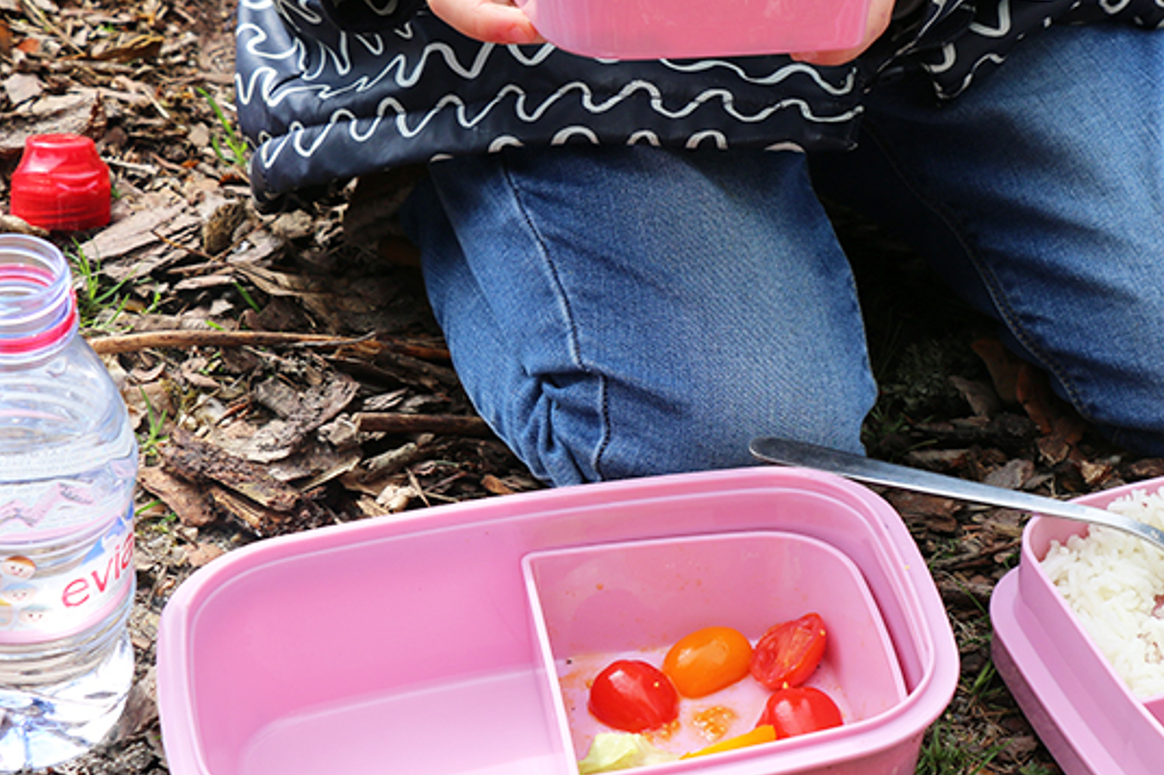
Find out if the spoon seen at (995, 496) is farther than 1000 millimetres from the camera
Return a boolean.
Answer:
false
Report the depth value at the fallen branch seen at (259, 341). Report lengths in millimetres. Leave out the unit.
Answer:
802
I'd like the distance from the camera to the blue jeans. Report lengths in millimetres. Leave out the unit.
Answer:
820
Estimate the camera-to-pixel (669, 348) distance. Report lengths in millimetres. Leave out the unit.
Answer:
750
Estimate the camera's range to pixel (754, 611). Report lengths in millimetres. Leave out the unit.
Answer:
724
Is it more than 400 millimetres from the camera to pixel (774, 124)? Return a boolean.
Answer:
true
